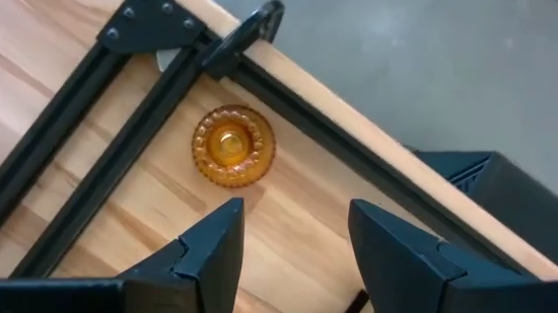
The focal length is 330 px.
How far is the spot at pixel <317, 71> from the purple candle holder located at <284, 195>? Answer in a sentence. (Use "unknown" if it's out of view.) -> unknown
